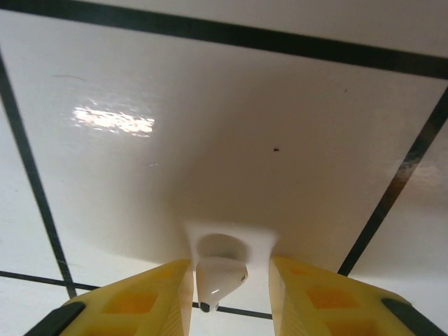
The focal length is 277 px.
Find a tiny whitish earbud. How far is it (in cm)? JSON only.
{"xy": [218, 277], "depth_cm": 8.5}
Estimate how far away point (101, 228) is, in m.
0.090
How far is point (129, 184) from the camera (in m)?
0.079
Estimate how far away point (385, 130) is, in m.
0.063
